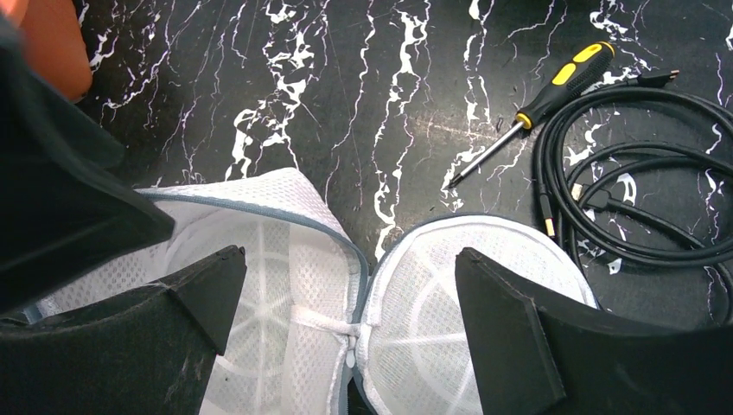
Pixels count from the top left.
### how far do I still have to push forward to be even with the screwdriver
0.169 m

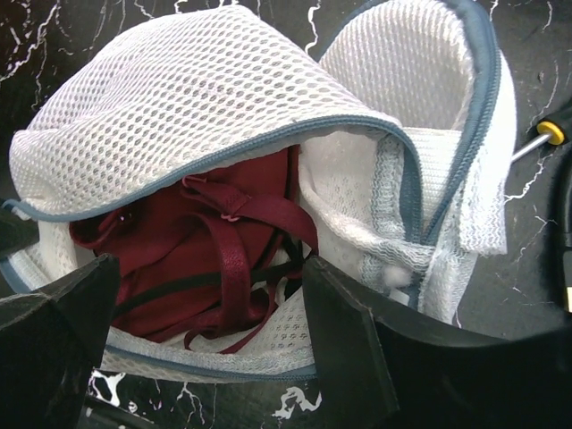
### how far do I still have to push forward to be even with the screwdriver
0.074 m

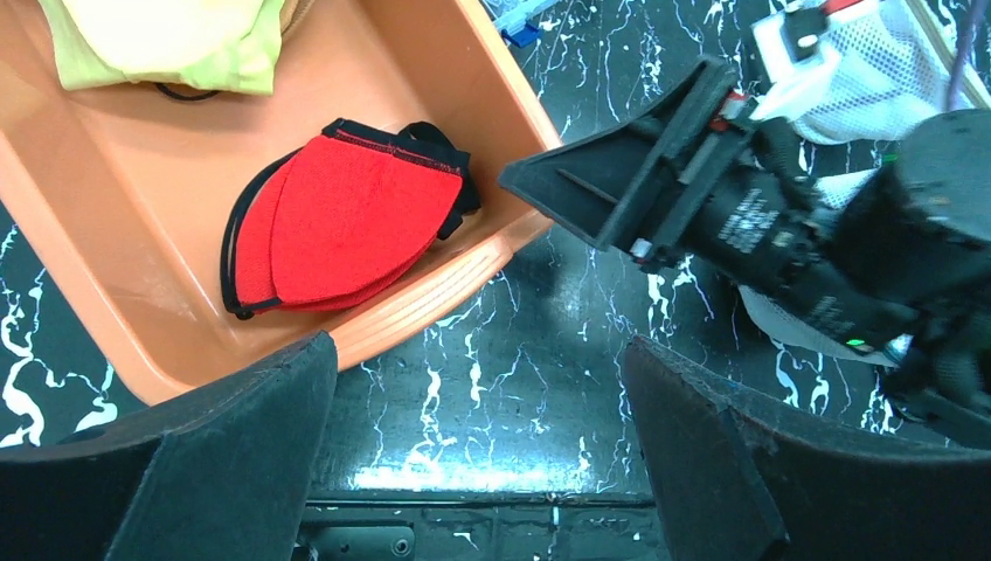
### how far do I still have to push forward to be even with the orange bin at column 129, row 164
0.202 m

